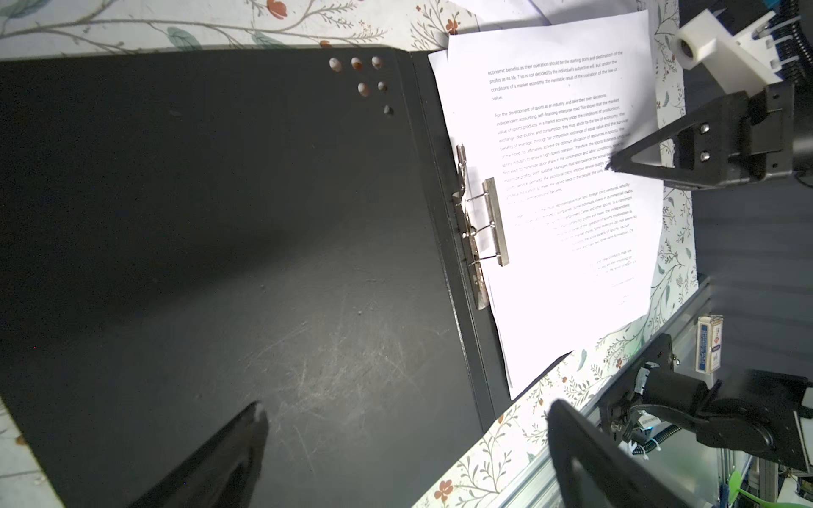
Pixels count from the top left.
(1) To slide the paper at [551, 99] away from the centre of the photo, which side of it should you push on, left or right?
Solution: Left
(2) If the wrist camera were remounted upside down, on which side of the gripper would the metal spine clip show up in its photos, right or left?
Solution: Left
